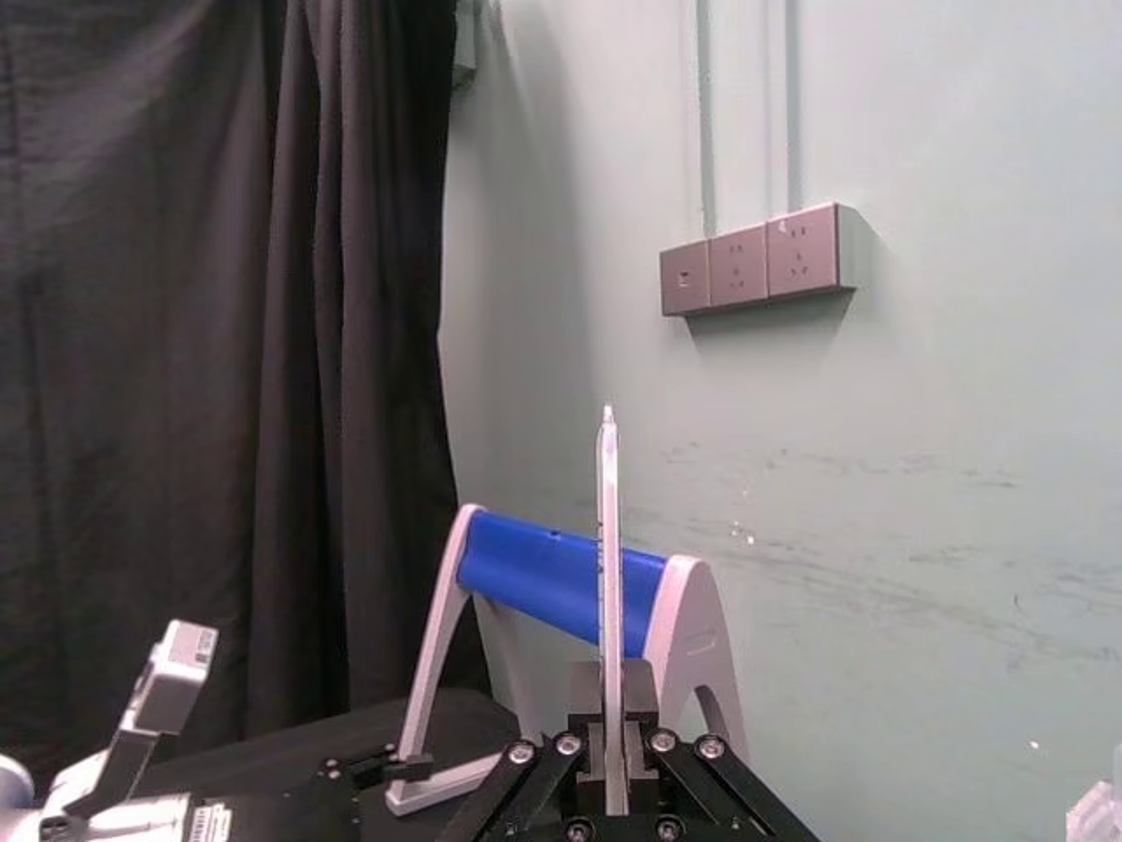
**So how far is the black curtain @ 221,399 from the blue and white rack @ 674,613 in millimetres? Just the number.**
990

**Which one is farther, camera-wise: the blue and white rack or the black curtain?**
black curtain

